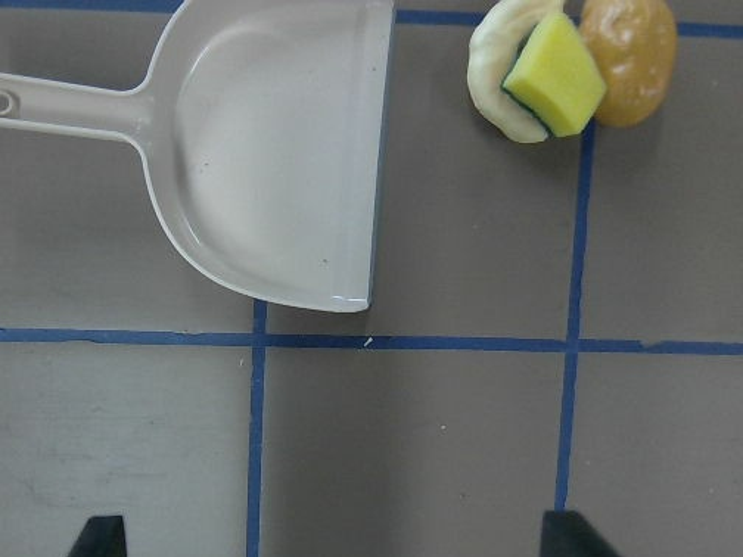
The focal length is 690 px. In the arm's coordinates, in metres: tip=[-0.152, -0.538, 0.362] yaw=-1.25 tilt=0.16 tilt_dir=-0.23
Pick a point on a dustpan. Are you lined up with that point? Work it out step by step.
Dustpan: at (271, 164)
Going straight down, the gripper lands at: (270, 369)
Gap right in the image ≈ 0.003 m
Gap up in the image ≈ 0.150 m
Image right, in the arm's axes = (cos(yaw), sin(yaw)) = (cos(-1.25), sin(-1.25)) = (0.315, -0.949)
Image up, in the arm's axes = (-sin(yaw), cos(yaw)) = (0.949, 0.315)
Move = gap right · image right + gap up · image up = 0.003 · (0.315, -0.949) + 0.150 · (0.949, 0.315) = (0.143, 0.044) m
New position = tip + move = (-0.152, -0.538) + (0.143, 0.044) = (-0.009, -0.494) m
Length of the move = √(0.143² + 0.044²) = 0.150 m
Lined up (within 0.02 m)? 0.150 ≥ 0.02, so no
